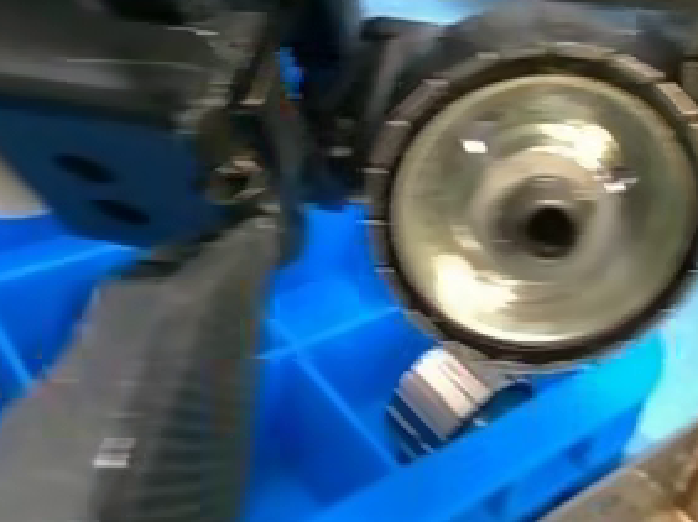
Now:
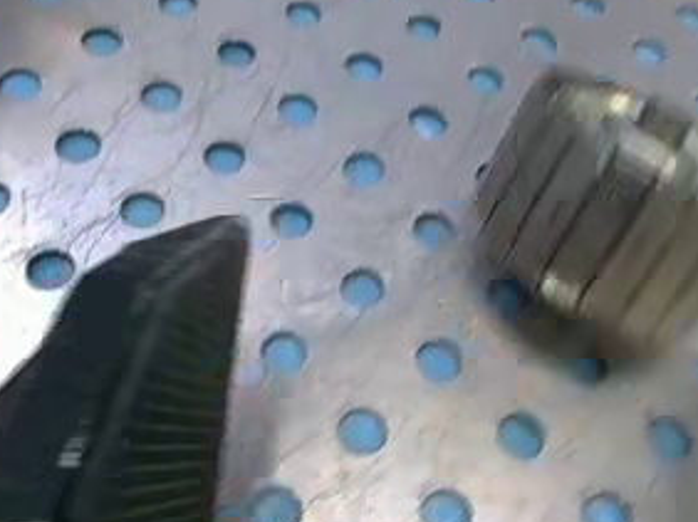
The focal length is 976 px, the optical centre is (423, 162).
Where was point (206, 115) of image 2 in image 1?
out of view
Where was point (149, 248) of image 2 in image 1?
on the gripper
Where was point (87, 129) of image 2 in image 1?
out of view
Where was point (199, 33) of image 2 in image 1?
out of view
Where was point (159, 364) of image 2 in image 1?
on the gripper
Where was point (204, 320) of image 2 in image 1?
on the gripper
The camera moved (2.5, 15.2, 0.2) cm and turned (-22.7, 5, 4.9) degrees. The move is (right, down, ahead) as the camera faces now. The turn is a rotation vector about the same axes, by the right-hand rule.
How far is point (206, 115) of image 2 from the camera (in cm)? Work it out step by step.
Same point in image 1: out of view, so can't triangulate
Estimated depth ~ 15.0 cm
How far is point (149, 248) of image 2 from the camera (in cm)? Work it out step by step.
Same point in image 1: it moves with the camera, so can't triangulate
Estimated depth ~ 9.3 cm
